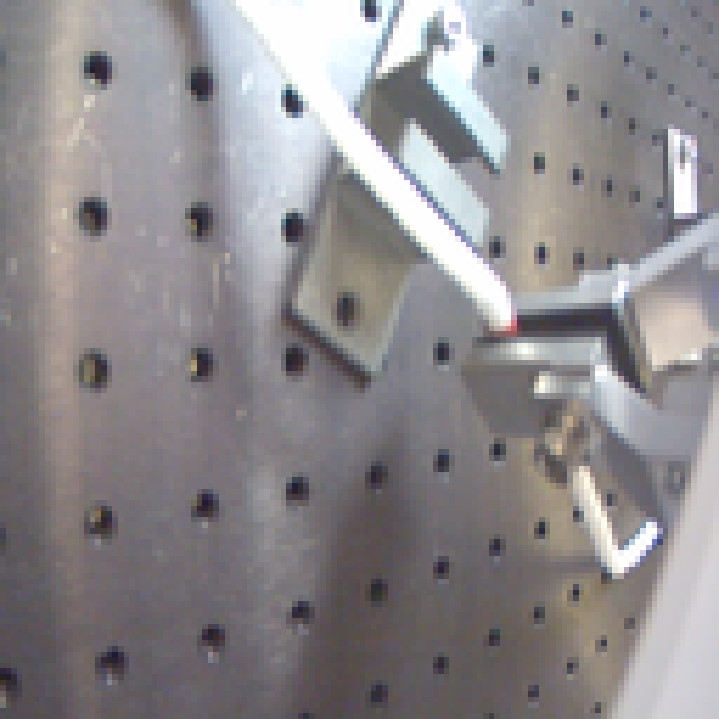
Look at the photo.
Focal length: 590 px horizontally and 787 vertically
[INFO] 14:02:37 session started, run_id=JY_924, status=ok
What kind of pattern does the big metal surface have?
It has a regular grid of small round dark holes.
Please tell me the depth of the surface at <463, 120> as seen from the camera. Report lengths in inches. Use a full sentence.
In camera coordinates, the surface at <463, 120> has a depth of 5.4 in.
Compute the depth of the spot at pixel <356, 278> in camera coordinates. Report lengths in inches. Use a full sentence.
The spot at pixel <356, 278> has a depth from the camera of 5.8 in.
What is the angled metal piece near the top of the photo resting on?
It is resting on a metal surface full of holes.
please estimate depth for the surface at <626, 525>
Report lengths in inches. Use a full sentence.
From where the picture was taken, the surface at <626, 525> is about 9.3 in away.
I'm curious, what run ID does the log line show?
JY_924
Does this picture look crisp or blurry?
Rather blurry and low resolution.
